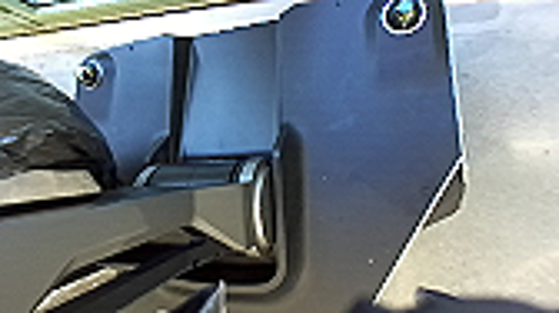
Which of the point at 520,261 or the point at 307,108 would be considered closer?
the point at 307,108

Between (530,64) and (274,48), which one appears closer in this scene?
(274,48)

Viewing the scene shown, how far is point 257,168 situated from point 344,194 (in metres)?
0.118

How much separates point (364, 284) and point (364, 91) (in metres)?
0.248

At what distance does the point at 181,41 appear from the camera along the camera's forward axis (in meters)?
0.523

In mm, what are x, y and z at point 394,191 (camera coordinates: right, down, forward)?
(146, 45, 376)

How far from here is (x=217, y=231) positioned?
30.2 cm

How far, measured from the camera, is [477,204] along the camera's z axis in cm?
58.5

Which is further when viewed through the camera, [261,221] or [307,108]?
[307,108]

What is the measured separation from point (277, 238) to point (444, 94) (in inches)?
10.86

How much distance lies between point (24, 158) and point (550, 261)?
79.5cm

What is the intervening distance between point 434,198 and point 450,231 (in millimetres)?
296

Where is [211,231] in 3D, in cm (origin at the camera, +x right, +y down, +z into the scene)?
(-6.5, 7.4, 29.4)

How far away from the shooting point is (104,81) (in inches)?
21.45

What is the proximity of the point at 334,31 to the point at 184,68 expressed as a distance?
10.34 inches

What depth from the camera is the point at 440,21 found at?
1.245 ft

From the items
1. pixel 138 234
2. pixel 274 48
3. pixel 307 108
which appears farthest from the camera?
pixel 274 48

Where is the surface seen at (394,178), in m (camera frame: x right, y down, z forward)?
(0.147, 0.028, 0.378)

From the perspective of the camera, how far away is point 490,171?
0.582 m

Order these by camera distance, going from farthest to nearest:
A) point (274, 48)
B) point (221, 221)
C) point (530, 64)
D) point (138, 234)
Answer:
point (530, 64), point (274, 48), point (221, 221), point (138, 234)

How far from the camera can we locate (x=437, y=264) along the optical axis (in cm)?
60.0

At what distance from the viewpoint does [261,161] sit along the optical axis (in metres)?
0.402

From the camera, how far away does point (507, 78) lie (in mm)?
583
